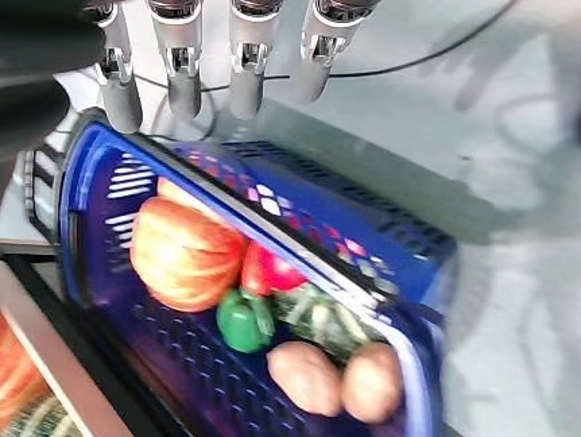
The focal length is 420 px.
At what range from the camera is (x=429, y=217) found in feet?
2.118

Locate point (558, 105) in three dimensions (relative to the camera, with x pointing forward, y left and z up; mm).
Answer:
(543, -297, 127)

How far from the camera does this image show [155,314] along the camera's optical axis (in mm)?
605

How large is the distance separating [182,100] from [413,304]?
217 millimetres

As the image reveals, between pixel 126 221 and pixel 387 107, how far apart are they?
0.407 m

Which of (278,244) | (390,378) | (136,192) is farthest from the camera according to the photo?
(136,192)

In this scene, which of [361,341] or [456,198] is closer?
[361,341]

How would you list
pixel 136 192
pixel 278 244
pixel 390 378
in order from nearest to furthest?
pixel 278 244 → pixel 390 378 → pixel 136 192

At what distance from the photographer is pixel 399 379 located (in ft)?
1.602

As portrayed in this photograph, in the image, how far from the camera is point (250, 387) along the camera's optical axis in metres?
0.552

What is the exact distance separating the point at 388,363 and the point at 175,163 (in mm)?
317

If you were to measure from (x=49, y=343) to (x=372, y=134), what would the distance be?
529mm

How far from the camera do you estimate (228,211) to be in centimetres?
34.3

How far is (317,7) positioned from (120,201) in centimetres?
48.9

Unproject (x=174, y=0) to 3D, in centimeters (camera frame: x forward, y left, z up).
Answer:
(12.2, 3.4, 6.4)

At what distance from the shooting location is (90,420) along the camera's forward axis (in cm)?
42.8

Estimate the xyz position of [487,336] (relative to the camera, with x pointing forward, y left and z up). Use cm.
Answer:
(64.6, -26.5, -16.2)

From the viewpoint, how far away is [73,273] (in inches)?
21.98

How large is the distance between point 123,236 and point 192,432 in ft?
0.909

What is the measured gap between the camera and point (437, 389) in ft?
1.050

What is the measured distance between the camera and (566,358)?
0.602 metres

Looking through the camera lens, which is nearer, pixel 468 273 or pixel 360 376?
pixel 360 376

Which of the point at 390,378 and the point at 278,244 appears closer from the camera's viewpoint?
the point at 278,244
